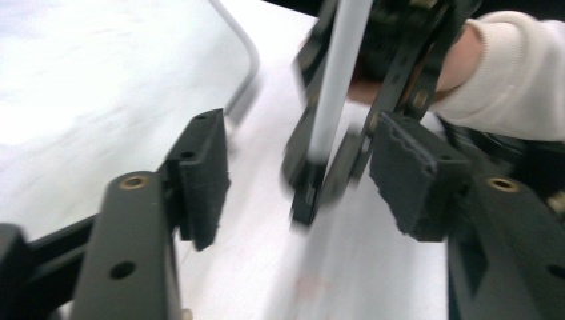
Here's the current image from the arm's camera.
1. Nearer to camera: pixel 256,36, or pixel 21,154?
pixel 21,154
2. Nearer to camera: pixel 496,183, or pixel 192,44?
pixel 496,183
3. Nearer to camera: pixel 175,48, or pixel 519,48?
pixel 519,48
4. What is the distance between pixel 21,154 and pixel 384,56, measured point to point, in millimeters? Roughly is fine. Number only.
218
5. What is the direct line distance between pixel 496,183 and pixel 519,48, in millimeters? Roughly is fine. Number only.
193
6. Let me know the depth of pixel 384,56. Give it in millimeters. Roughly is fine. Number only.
182
